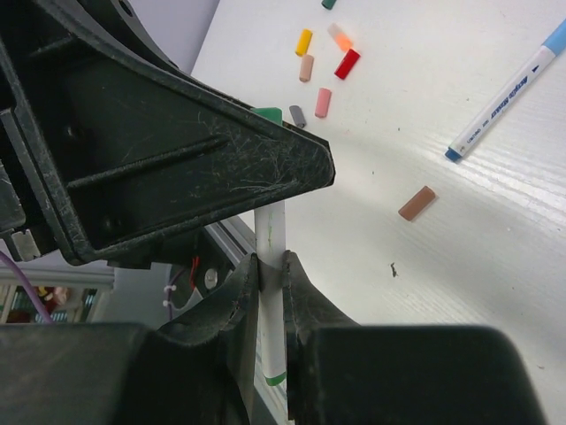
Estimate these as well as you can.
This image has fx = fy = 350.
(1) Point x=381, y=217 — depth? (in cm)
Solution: 31.1 cm
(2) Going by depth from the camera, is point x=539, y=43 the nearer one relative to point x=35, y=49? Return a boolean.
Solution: false
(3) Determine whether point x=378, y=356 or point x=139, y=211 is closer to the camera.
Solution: point x=378, y=356
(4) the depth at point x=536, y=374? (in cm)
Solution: 21.0 cm
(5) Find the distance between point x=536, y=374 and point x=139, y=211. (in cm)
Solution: 24.3 cm
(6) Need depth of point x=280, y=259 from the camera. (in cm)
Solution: 13.3 cm
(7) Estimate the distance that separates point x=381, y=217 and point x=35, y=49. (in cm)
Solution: 26.8 cm
